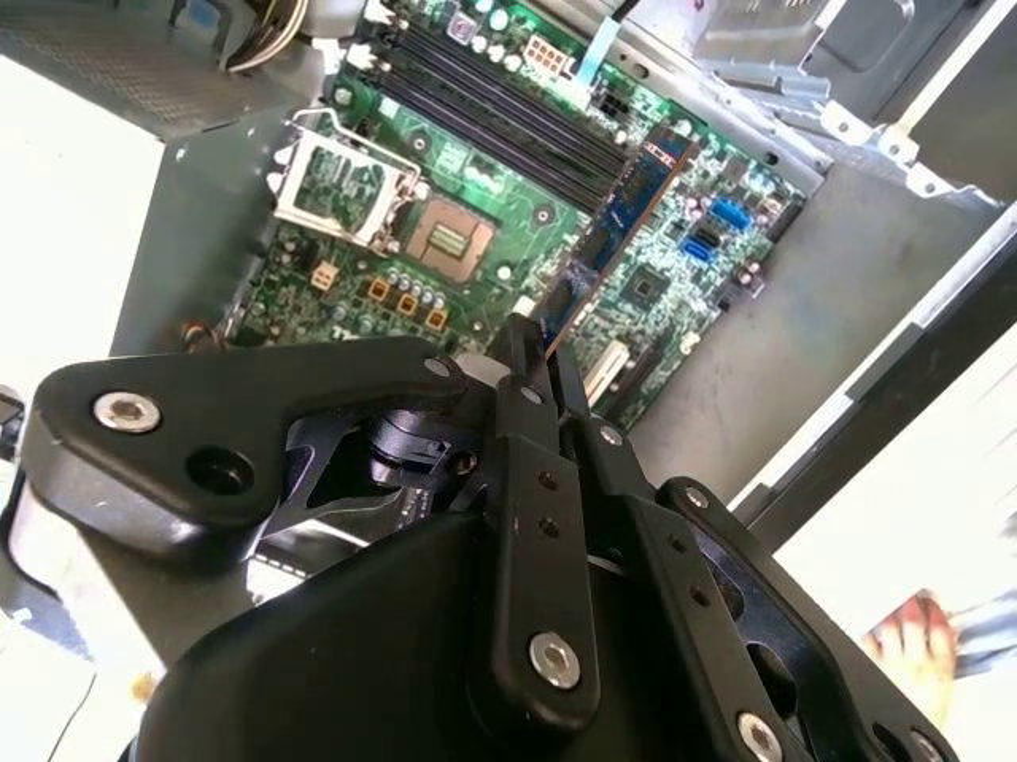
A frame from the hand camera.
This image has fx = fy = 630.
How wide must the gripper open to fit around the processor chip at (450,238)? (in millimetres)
Approximately 39 mm.
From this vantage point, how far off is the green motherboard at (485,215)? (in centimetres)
Approximately 34 cm.
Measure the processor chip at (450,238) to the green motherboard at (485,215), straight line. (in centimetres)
Approximately 2 cm.
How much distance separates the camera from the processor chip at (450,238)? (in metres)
Approximately 0.35 m.
